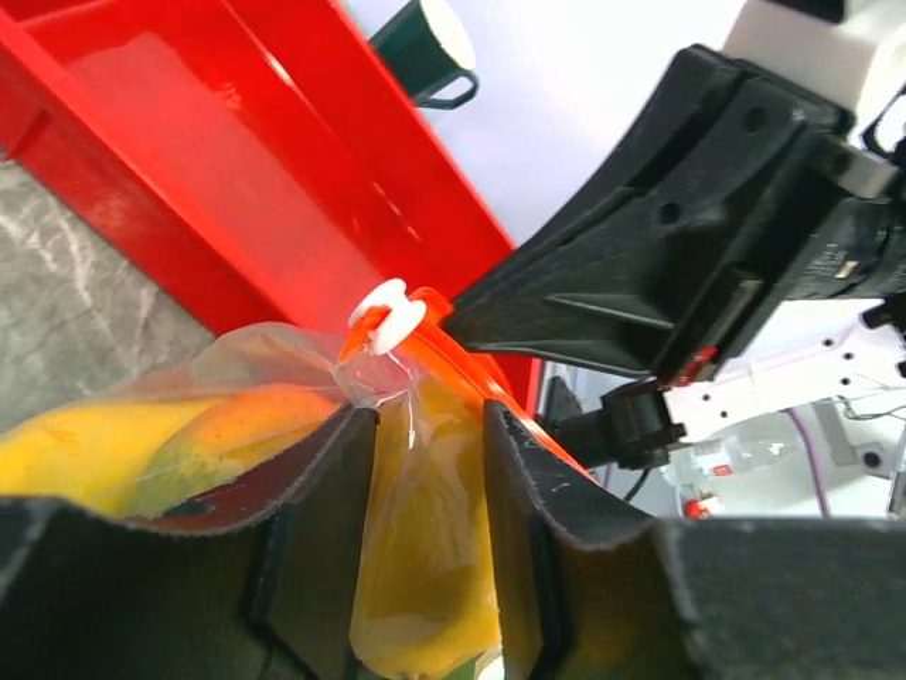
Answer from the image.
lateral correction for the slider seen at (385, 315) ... Left
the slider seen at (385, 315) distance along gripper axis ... 2.5 centimeters
